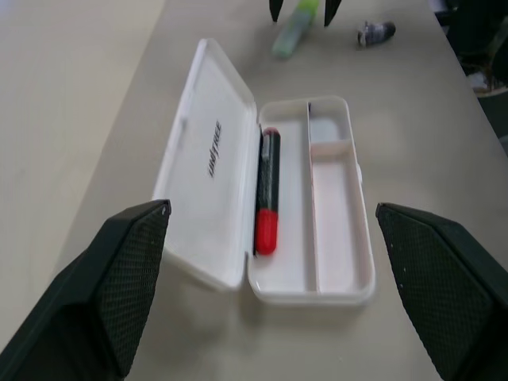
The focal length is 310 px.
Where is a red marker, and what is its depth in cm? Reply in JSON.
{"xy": [267, 191], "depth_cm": 24.3}
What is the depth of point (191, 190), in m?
0.179
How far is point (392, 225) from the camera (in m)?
0.094
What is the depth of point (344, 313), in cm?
19.1
